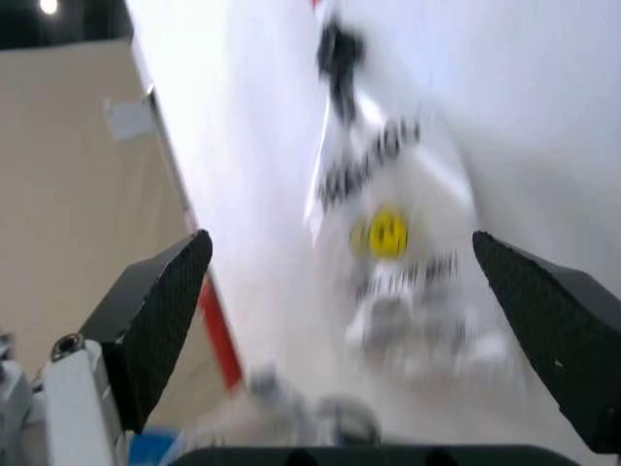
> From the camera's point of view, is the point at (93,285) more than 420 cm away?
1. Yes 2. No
2.
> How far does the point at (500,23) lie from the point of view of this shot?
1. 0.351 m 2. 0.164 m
1.
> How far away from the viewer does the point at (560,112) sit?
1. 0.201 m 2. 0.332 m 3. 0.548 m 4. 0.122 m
2.
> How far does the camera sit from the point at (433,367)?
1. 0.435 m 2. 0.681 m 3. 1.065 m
1.
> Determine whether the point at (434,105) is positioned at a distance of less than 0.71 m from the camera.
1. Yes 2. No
1.
